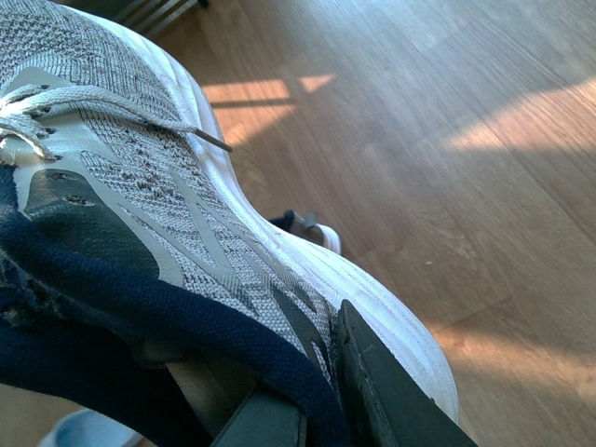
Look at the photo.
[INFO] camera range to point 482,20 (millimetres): 583
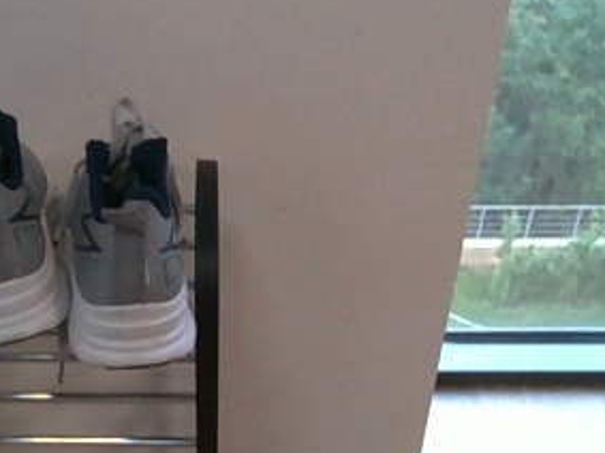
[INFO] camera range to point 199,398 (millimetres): 532
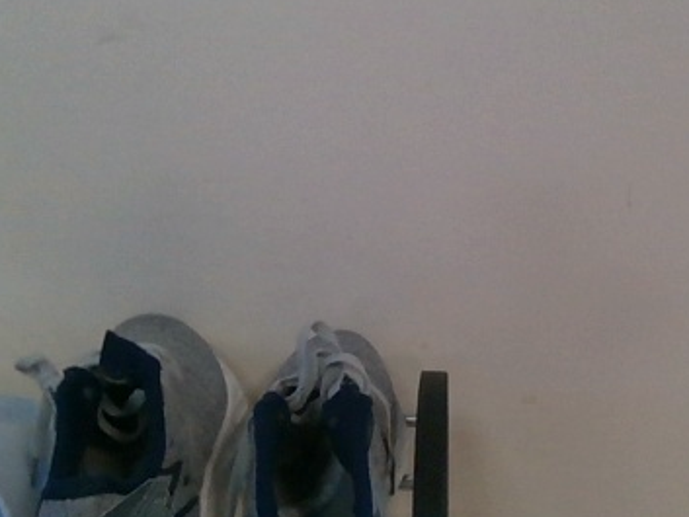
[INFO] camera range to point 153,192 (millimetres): 542
